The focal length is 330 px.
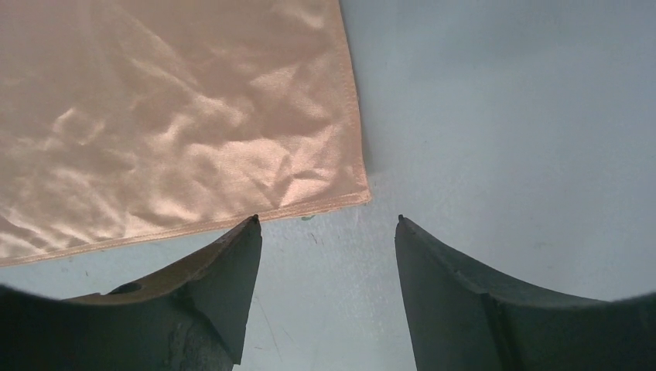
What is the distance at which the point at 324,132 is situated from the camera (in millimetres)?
208

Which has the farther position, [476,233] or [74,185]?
[74,185]

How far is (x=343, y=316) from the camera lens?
11.05 inches

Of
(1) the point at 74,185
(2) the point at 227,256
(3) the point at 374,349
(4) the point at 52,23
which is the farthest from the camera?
(3) the point at 374,349

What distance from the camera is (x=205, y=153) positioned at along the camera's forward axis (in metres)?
0.225

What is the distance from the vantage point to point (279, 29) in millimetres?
184

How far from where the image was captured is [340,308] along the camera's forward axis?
277mm

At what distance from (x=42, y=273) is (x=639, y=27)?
46.9 centimetres

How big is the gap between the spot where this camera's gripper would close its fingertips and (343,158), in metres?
0.074

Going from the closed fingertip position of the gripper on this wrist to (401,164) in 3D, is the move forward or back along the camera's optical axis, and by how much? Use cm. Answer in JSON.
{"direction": "forward", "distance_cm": 6.2}

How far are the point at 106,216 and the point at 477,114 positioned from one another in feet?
0.918

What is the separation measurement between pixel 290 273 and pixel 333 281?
0.113ft

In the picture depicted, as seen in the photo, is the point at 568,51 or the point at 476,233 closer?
the point at 568,51

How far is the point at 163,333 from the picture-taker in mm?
62

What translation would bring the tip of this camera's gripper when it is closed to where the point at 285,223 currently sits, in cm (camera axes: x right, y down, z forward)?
(-3.1, 1.1, 9.4)

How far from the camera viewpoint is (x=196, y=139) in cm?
22.1

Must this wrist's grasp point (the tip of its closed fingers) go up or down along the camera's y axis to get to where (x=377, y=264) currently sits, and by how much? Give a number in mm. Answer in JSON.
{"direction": "down", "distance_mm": 43}

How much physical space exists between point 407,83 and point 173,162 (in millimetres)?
164

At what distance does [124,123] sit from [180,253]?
0.362 ft

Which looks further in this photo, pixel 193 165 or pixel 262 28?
pixel 193 165

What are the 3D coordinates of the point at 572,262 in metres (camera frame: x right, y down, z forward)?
(0.167, 0.053, 0.229)

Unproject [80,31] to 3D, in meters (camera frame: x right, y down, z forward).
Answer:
(-0.150, -0.093, 0.197)

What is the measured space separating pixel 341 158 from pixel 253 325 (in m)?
0.183

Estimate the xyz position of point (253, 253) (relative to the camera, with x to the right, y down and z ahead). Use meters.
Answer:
(-0.031, 0.027, 0.132)

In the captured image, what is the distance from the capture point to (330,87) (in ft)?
0.640

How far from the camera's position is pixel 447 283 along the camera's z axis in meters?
0.083

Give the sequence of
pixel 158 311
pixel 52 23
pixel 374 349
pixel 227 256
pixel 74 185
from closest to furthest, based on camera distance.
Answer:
pixel 158 311
pixel 227 256
pixel 52 23
pixel 74 185
pixel 374 349
